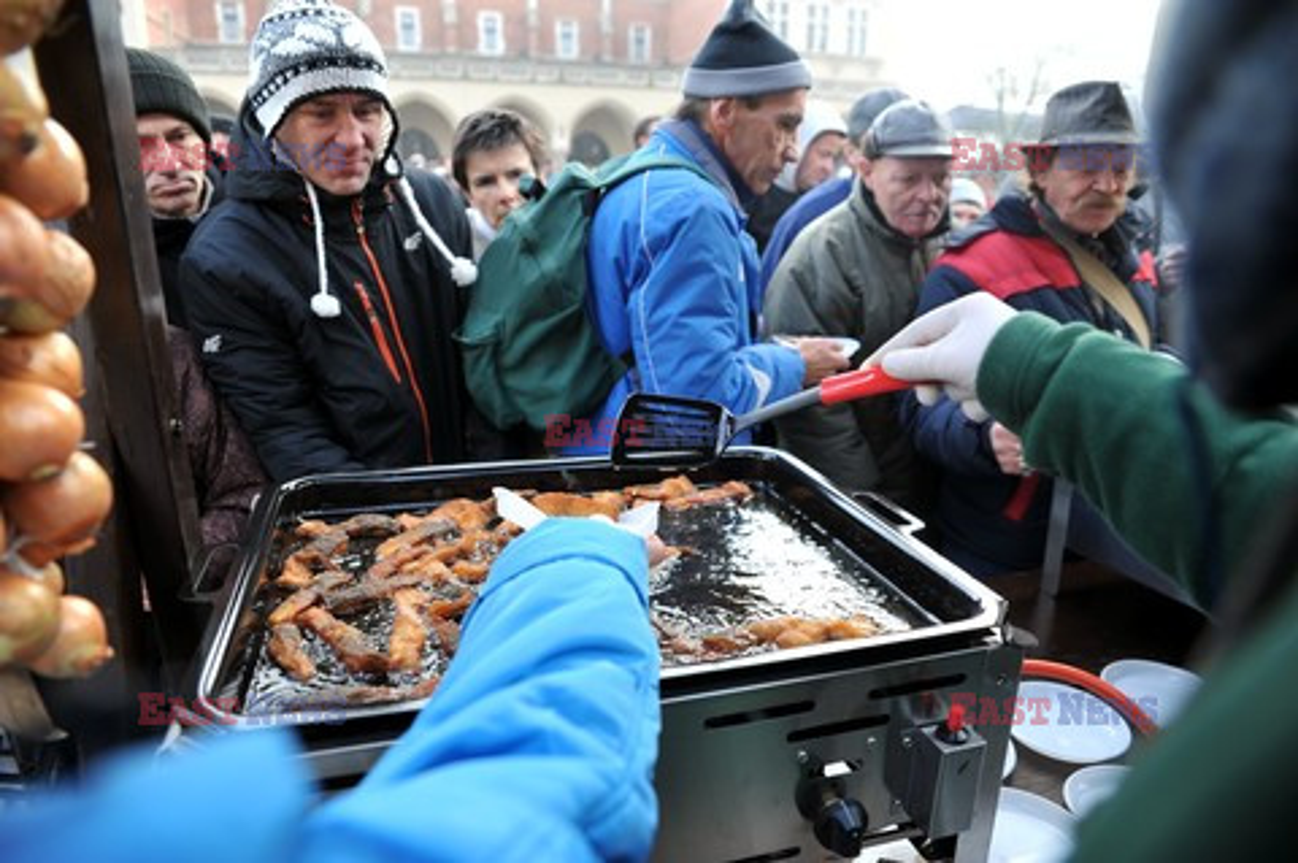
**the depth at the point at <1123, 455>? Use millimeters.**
680 millimeters

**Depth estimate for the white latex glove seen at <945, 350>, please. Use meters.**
0.876 meters

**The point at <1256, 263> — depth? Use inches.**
13.6 inches

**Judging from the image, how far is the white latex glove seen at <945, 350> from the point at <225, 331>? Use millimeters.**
845 millimeters

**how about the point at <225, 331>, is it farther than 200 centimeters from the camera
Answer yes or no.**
No

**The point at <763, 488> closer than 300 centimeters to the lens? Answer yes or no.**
Yes

